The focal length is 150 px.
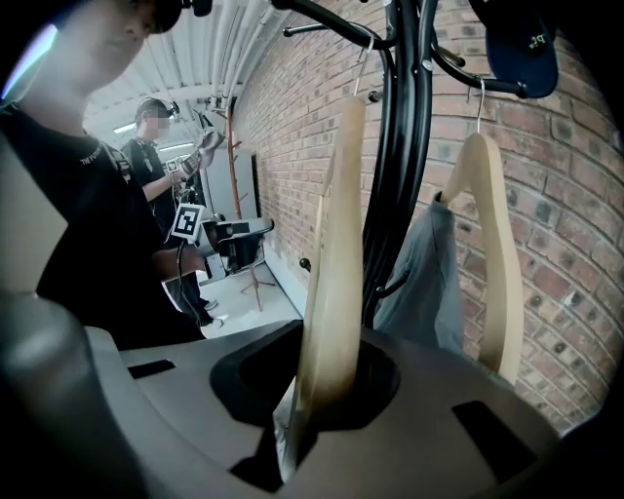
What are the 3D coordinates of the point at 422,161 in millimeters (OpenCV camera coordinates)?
(102, -78, 103)

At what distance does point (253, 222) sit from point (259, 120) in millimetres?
1516

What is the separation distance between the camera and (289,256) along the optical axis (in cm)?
132.1

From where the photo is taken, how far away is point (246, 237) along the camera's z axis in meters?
0.29

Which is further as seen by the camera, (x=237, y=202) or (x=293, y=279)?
(x=293, y=279)

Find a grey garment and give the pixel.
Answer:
(429, 284)

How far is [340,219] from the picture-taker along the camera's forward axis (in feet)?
0.25

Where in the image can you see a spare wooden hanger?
(492, 245)

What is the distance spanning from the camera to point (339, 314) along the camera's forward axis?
6.7 cm

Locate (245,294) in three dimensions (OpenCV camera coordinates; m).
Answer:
(-0.790, 0.577, 1.652)

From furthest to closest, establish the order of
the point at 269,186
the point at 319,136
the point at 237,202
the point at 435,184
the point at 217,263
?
the point at 269,186 → the point at 237,202 → the point at 319,136 → the point at 435,184 → the point at 217,263

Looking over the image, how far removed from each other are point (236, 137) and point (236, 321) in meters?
3.07

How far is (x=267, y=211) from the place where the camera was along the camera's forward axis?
1.54 meters

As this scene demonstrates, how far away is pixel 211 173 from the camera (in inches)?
48.39

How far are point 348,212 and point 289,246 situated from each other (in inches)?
47.12

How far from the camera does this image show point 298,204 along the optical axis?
925mm

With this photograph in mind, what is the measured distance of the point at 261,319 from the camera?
1.39m

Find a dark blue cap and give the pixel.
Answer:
(522,44)

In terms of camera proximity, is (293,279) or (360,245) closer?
(360,245)

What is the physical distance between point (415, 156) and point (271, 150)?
126.9 cm
